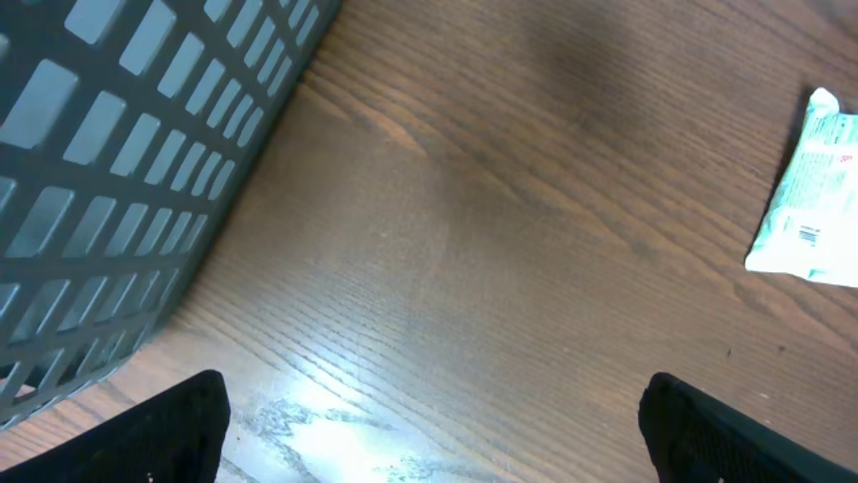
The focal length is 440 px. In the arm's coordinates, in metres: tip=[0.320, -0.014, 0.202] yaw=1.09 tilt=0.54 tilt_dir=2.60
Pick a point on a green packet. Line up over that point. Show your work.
Green packet: pixel (806, 243)
Spot straight below the gripper: (419, 316)
Error right in the image ≈ 0.281 m
Error up in the image ≈ 0.054 m
Image right, in the arm's axes = (cos(yaw), sin(yaw)) = (cos(1.09), sin(1.09)) = (0.462, 0.887)
Image up, in the arm's axes = (-sin(yaw), cos(yaw)) = (-0.887, 0.462)
Move = error right × image right + error up × image up = 0.281 × (0.462, 0.887) + 0.054 × (-0.887, 0.462) = (0.082, 0.274) m
New position = tip + move = (0.320, -0.014) + (0.082, 0.274) = (0.402, 0.260) m
Distance to move = √(0.082² + 0.274²) = 0.286 m
Lined up to begin with (within 0.02 m)? 0.286 ≥ 0.02, so no
